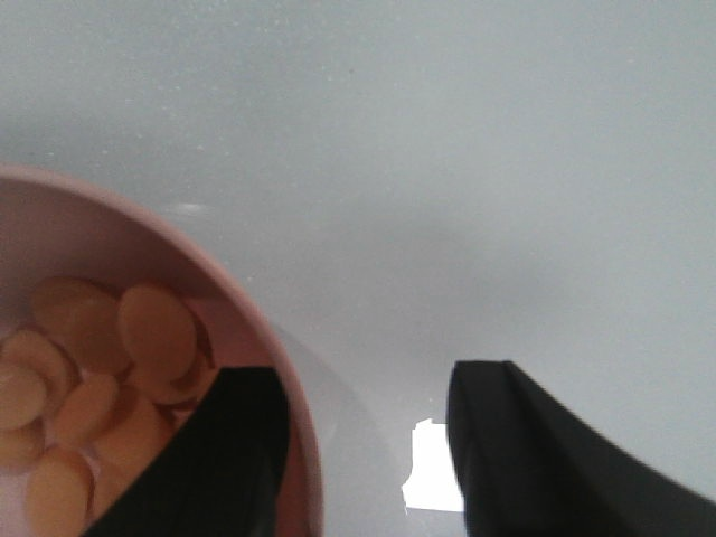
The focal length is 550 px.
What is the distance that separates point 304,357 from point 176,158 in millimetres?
74

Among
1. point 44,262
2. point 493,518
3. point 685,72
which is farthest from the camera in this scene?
point 685,72

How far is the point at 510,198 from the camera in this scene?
167 millimetres

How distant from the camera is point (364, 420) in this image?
0.573 feet

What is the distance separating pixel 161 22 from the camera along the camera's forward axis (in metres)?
0.169

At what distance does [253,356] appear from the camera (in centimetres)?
15.4

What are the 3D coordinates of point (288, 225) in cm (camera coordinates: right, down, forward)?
(-2.1, -1.0, 17.3)

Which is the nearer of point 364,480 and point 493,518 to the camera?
point 493,518

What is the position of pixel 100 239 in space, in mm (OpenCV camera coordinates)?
(-64, -4, 139)

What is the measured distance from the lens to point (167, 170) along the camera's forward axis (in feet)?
0.568

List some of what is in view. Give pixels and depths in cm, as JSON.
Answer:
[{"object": "ham", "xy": [101, 369], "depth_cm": 15.4}]

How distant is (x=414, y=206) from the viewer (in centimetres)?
16.7

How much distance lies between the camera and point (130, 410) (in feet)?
0.509

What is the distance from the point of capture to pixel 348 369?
17.4 centimetres

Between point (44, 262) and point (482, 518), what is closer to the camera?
point (482, 518)

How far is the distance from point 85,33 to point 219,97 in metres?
0.044

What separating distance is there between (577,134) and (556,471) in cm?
11.5

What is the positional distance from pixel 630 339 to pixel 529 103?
8.0 centimetres
